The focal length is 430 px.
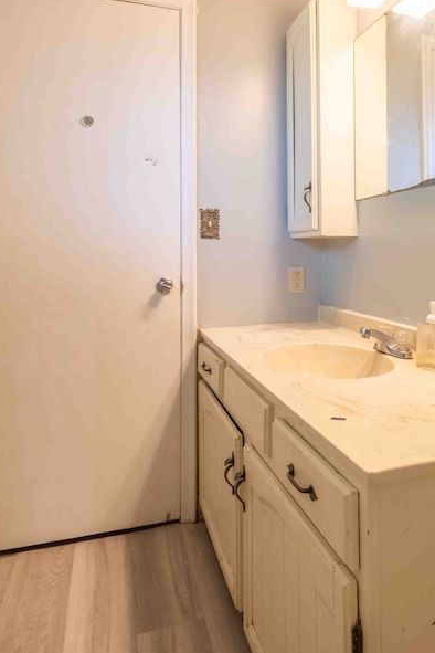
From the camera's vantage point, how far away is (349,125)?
1.51m

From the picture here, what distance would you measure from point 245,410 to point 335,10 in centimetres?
146

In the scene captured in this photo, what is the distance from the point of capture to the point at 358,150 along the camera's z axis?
1514 mm

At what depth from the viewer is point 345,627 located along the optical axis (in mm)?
731

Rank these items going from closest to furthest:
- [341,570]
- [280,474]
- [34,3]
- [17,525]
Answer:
[341,570] < [280,474] < [34,3] < [17,525]

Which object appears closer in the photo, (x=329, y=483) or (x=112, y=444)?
(x=329, y=483)

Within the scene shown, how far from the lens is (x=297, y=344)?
1.47 m

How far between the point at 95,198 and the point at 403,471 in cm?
145

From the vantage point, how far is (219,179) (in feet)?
5.79

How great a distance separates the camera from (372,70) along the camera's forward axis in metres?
1.37

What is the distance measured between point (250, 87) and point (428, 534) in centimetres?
170

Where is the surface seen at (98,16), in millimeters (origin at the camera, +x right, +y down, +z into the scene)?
(-467, -1214, 1554)

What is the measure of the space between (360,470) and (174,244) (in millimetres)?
1291

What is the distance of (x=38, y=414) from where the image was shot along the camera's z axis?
1.78 m

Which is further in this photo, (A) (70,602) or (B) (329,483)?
(A) (70,602)

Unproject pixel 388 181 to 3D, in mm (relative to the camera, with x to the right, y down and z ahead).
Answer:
(585, -496, 1375)

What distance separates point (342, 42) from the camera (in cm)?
144

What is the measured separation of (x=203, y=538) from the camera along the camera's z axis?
186 cm

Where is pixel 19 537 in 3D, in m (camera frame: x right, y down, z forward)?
(-0.71, 0.74, 1.85)

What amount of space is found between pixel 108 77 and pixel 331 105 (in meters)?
0.88

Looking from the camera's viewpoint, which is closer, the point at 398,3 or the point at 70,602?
the point at 398,3

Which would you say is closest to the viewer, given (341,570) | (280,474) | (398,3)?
(341,570)

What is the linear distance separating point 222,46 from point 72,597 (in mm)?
2070
